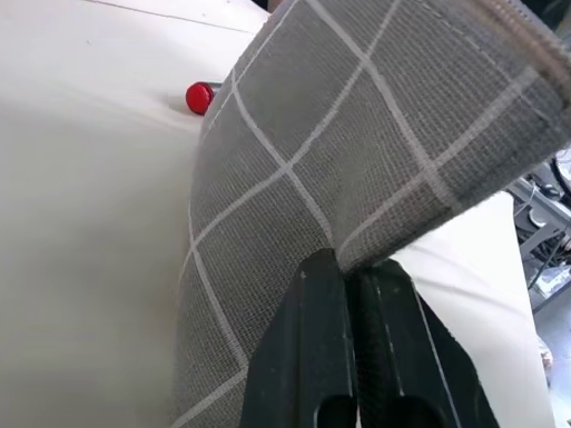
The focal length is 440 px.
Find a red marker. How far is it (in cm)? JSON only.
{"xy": [200, 95], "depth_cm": 23.6}
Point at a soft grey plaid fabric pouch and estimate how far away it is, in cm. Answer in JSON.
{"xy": [397, 92], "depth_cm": 8.5}
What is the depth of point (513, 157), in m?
0.065
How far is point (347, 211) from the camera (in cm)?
8.7
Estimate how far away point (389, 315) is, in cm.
6.6
